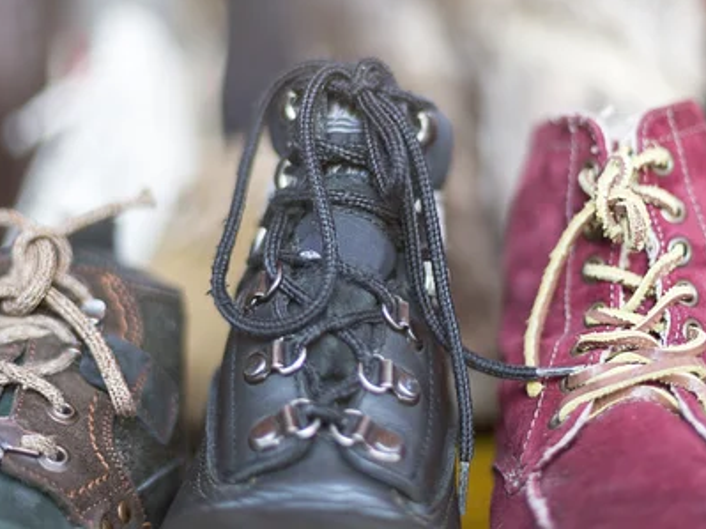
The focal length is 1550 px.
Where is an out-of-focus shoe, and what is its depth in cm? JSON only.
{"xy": [114, 131], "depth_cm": 81.4}
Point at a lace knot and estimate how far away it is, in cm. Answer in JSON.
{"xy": [36, 268], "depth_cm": 57.9}
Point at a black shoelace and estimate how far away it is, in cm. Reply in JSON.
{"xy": [388, 206], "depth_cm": 56.7}
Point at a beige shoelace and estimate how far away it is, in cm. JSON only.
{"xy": [625, 322], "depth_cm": 55.9}
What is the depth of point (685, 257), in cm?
57.6
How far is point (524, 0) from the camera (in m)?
0.81
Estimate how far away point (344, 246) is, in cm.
55.3
